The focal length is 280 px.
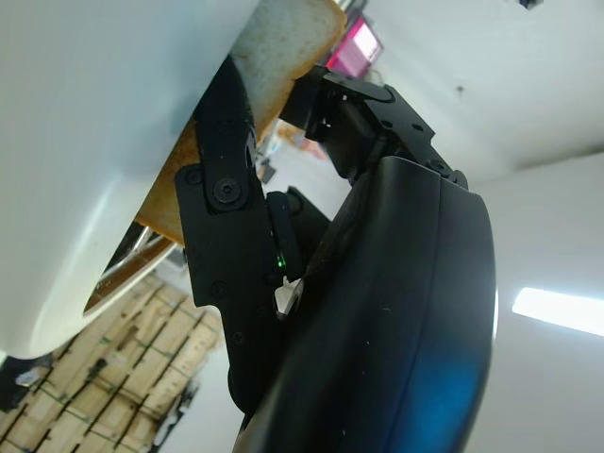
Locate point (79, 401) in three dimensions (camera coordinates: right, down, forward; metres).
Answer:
(-2.087, 1.742, 2.715)

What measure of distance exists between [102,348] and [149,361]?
50.8cm

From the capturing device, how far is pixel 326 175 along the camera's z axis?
485.1 centimetres

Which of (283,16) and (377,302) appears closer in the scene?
(377,302)

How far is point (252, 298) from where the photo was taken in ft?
0.236

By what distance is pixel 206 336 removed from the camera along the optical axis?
3.563 m

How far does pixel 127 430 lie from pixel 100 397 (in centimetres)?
46.6

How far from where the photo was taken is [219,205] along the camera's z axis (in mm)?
76

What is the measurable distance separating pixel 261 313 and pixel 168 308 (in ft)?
12.222

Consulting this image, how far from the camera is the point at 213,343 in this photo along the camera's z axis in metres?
3.608

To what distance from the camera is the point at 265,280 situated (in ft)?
0.241

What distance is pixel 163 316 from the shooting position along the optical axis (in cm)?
330.3

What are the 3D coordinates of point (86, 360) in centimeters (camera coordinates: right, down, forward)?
(-207.9, 137.5, 281.5)

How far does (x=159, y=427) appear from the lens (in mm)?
3103

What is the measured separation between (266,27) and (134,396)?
12.789 ft

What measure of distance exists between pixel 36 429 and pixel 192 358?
149.1cm

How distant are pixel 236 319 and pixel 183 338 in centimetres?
383.5

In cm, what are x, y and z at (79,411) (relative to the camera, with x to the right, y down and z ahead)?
(-207.8, 182.6, 269.7)

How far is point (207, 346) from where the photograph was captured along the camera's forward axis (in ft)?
11.658
